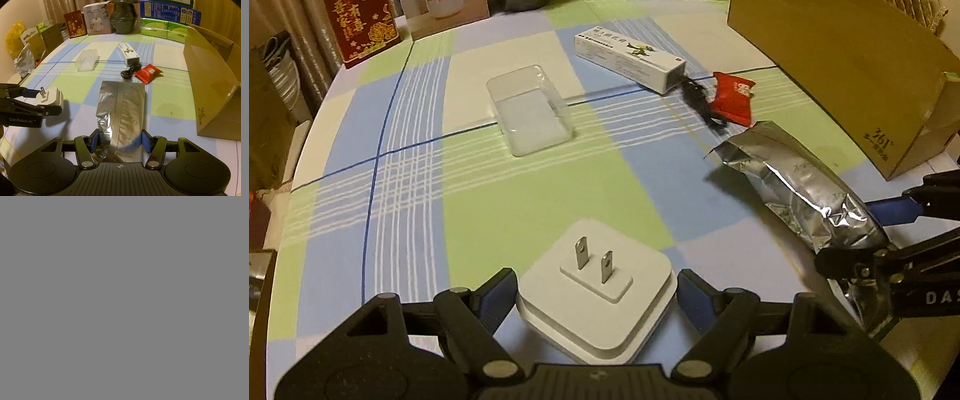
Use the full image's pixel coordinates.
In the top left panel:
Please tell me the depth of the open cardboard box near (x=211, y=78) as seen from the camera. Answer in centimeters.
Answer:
13.8 cm
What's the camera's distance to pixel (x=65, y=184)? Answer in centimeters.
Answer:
3.8 cm
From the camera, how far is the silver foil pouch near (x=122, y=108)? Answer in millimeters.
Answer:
136 mm
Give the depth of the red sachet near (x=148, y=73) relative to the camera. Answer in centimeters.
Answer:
25.6 cm
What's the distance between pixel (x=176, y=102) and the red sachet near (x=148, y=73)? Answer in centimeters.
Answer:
9.4 cm
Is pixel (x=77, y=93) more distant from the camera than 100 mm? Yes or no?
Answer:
Yes
